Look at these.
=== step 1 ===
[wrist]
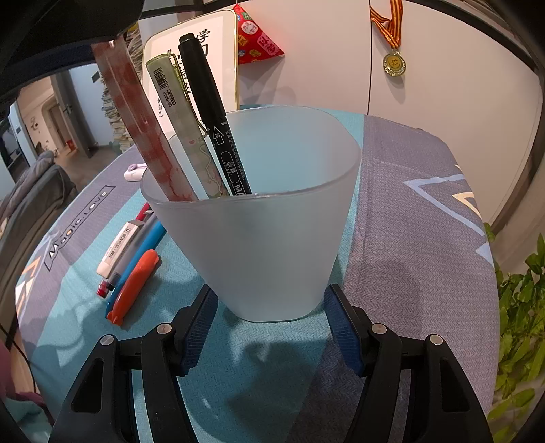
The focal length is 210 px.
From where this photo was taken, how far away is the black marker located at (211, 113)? Its depth is about 73 millimetres.
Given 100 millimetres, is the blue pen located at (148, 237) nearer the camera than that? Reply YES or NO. NO
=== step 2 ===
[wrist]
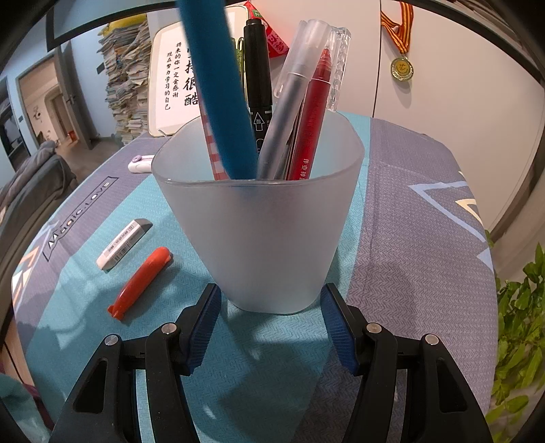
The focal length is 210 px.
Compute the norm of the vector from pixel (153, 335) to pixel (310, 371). Around 79 millimetres, point to point.
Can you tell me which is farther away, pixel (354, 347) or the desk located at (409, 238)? The desk located at (409, 238) is the more distant one.
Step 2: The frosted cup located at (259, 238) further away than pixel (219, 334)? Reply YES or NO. NO
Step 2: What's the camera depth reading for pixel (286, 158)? Roughly 80 millimetres from the viewpoint.
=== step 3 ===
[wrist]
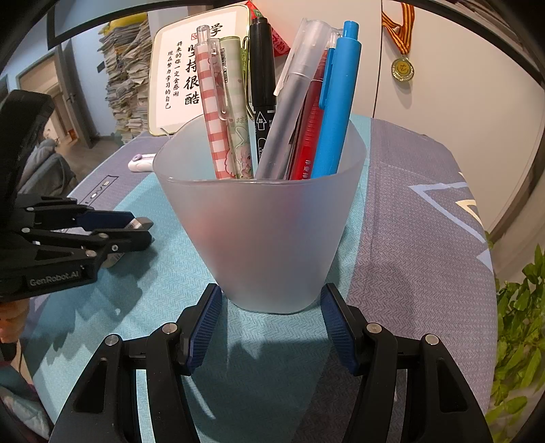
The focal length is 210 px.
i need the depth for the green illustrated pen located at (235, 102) It's 77 millimetres away.
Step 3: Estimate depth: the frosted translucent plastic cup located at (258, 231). I'd estimate 62 millimetres.
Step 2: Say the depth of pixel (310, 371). About 93 millimetres.
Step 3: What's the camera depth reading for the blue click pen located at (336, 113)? The camera is 64 millimetres from the blue click pen located at (336, 113).
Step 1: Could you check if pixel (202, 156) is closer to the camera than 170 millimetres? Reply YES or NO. YES
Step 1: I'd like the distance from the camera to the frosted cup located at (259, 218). 55 millimetres or so.
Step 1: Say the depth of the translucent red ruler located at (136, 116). Depth: 46 millimetres.
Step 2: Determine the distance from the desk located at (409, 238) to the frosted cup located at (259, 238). Close to 141 millimetres.
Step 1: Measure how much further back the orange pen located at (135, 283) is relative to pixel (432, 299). Around 21 millimetres deeper.
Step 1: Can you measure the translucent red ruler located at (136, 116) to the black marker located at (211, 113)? My estimate is 34 millimetres.
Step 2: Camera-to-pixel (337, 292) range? About 102 millimetres.
